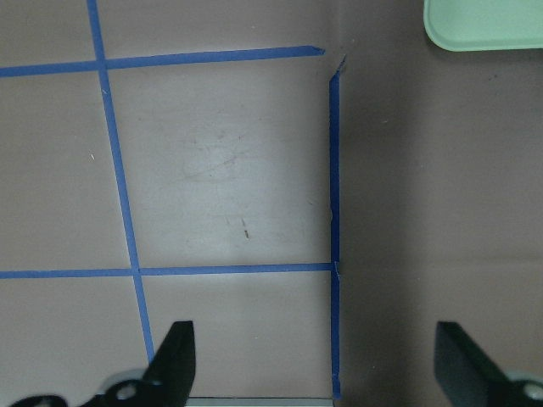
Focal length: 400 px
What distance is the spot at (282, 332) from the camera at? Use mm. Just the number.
501
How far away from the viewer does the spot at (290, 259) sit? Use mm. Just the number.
471
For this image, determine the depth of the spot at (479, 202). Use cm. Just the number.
43.9
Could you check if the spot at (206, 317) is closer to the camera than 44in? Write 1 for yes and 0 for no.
1
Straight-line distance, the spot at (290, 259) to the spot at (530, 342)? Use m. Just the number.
0.316
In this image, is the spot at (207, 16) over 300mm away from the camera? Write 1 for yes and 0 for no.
1
